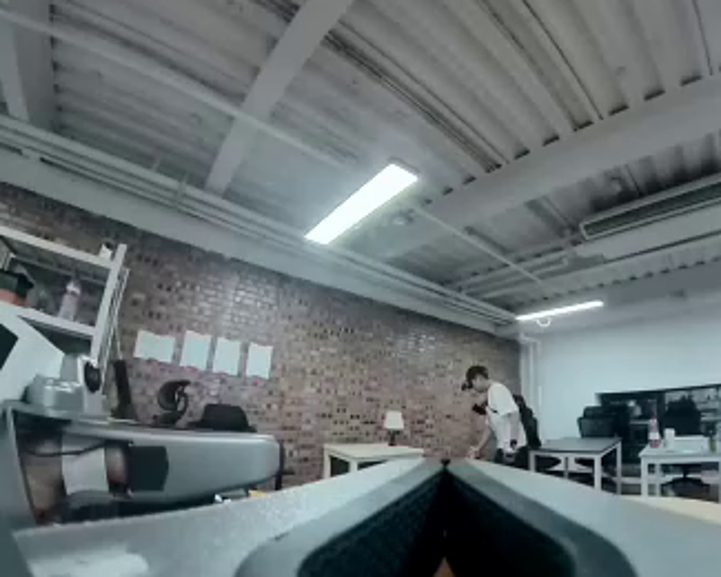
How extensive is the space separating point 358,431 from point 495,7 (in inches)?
147.68

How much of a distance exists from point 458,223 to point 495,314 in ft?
7.63

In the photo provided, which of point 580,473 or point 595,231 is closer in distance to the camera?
point 595,231

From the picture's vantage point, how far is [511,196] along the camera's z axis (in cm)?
226.0

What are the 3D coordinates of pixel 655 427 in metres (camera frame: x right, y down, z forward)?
(2.507, 1.254, 2.049)

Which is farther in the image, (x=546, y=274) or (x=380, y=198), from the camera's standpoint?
(x=546, y=274)

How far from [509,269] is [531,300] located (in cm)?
204.4

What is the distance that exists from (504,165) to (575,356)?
12.912 ft

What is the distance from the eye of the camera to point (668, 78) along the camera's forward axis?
48.13 inches

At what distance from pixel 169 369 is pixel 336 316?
169.4cm

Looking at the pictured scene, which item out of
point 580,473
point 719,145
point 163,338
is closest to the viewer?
point 719,145

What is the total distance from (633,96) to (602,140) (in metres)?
0.35

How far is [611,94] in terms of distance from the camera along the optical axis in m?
1.49

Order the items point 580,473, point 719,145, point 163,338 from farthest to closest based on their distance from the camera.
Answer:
1. point 580,473
2. point 163,338
3. point 719,145

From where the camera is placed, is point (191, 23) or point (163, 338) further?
point (163, 338)

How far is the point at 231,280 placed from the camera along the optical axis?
3151mm

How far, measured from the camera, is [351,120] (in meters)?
2.23

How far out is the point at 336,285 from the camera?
3696mm

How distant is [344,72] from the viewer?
184.7 centimetres

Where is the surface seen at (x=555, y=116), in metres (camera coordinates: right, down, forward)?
(1.206, -1.143, 1.768)

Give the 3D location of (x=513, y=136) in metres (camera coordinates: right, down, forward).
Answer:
(1.034, -1.094, 2.060)

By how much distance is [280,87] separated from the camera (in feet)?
5.58

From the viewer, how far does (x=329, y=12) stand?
4.110ft
